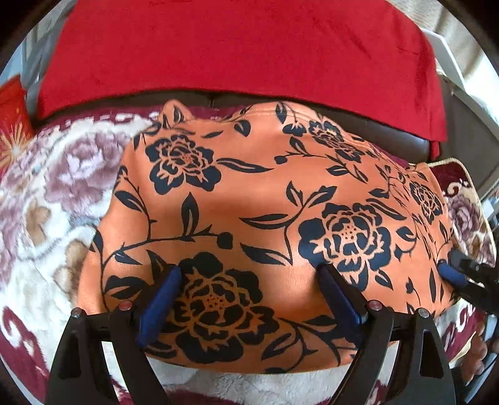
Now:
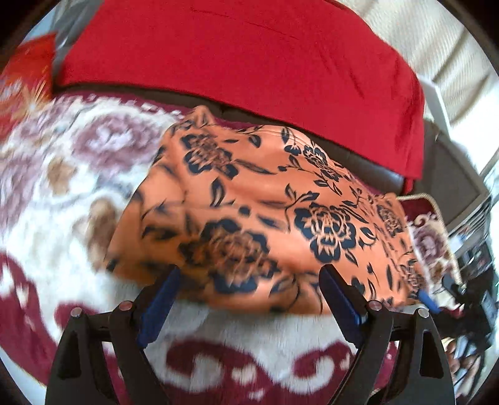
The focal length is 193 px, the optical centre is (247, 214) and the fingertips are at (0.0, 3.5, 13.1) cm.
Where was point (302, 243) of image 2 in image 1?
[309, 279]
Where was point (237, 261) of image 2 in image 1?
[214, 320]
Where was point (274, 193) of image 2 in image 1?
[270, 200]
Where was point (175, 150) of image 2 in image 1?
[139, 165]
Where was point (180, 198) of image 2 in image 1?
[144, 233]
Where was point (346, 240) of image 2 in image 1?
[377, 256]
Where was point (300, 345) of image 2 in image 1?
[313, 395]
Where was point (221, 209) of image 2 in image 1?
[194, 241]
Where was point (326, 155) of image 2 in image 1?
[339, 128]
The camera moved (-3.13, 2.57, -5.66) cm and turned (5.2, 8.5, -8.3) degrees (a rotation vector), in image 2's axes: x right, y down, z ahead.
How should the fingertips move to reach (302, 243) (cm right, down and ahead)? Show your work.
Same point in image 1: (309, 279)
Lens distortion: small
Corrected for the turn = (309, 279) rotated by (-5.2, -8.5, 8.3) degrees = (269, 303)
Parallax in y = 303 - 243 = 60 px
Pixels from centre = 303 - 214 = 89 px
Depth = (focal length · move down - pixels from centre · move ahead) / parallax = (193 · 2.57 - 89 · (-5.66)) / 60 = (496.01 - (-503.74)) / 60 = 999.75 / 60 = 16.7 cm
Right of the camera ≈ 4.9 cm
Down from the camera ≈ 2.6 cm
Offset = (right, down, depth) - fingertips = (4.9, 2.6, 16.7) - (0.0, 3.5, 13.1) = (4.9, -0.9, 3.6) cm
Between the fingers? no
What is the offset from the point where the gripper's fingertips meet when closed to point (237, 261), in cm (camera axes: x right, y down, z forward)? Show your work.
Same point in image 1: (214, 320)
Lens distortion: too large to triangulate
Depth by eye ≈ 13.8 cm
Right of the camera ≈ -0.8 cm
Down from the camera ≈ 3.5 cm
Offset = (right, down, depth) - fingertips = (-0.8, 3.5, 13.8) - (0.0, 3.5, 13.1) = (-0.8, 0.0, 0.7) cm
Between the fingers? maybe
